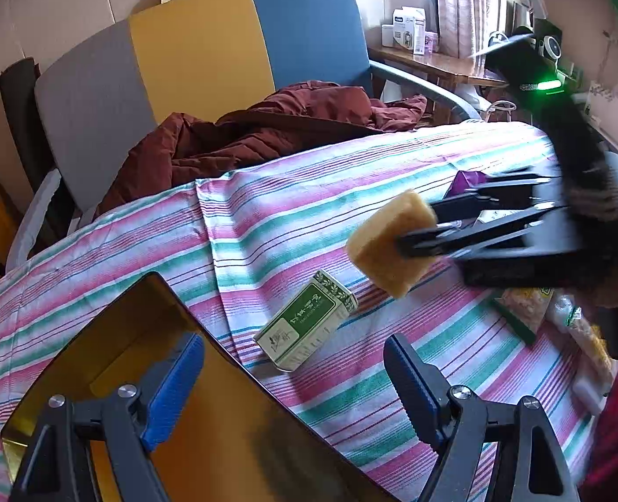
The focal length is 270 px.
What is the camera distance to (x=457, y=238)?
0.129 meters

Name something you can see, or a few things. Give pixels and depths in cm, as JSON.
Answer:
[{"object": "striped cloth", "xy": [295, 200], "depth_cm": 30.3}, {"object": "open gold-lined box", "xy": [224, 415], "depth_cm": 16.3}, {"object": "sponge", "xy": [387, 244], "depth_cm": 18.7}, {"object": "maroon jacket", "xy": [277, 129], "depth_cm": 43.5}]

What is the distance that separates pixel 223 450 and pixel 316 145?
17.37 inches

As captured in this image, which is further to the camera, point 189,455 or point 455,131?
point 455,131

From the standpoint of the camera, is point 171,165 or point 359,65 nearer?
point 171,165

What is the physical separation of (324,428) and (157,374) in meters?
0.132

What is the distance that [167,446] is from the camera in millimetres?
144

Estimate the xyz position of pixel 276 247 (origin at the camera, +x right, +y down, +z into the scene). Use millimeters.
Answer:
(-31, -3, 260)

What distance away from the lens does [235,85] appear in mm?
686

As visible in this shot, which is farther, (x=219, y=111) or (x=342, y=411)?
(x=219, y=111)

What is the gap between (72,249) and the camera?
11.16 inches

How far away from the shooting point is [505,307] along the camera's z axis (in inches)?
7.79

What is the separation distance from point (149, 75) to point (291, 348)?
32.32 inches

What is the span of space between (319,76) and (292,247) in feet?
2.515

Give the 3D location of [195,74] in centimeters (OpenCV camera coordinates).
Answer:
(-32.0, -52.0, 61.5)

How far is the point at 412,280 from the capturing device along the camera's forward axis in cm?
19.8

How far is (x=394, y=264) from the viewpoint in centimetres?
19.3

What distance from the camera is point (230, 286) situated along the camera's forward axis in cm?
23.4
